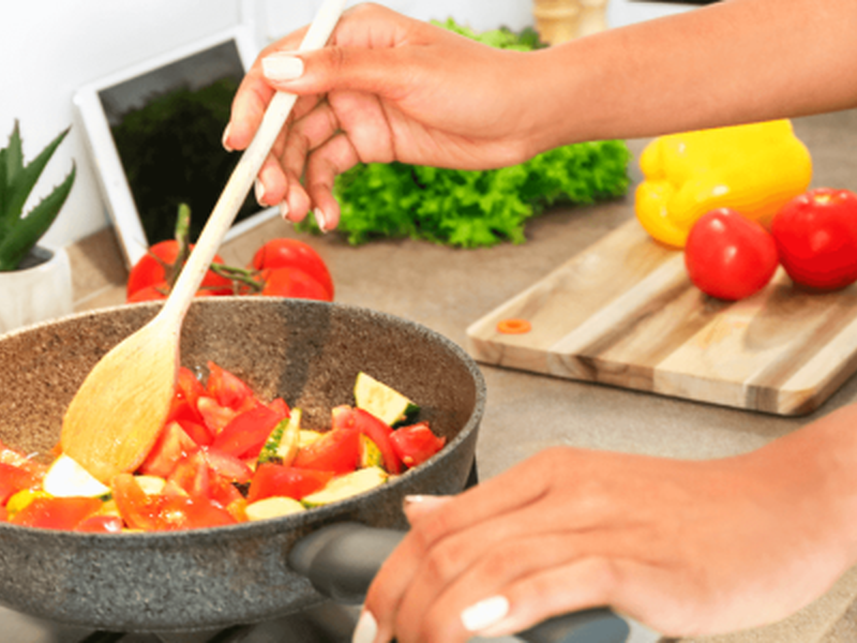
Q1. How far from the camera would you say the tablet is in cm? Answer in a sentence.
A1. The range from the camera to the tablet is 112.8 centimeters.

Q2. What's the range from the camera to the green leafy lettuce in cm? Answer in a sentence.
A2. Along the camera's viewing axis, the green leafy lettuce is 118.3 centimeters out.

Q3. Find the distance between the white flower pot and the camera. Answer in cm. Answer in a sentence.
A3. The distance between the camera and the white flower pot comes out to 98.9 centimeters.

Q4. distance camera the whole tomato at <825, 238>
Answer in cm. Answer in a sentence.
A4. The whole tomato at <825, 238> lies at roughly 104.3 centimeters from the camera.

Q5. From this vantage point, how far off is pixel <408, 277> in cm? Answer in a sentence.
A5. The distance between the camera and pixel <408, 277> comes out to 116.1 centimeters.

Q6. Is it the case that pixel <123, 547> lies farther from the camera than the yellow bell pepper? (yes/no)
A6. no

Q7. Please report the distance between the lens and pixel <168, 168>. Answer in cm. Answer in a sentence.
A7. The estimated depth of pixel <168, 168> from the camera is 113.0 centimeters.

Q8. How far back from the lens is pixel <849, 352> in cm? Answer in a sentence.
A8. Measured from the camera, pixel <849, 352> is 99.4 centimeters away.

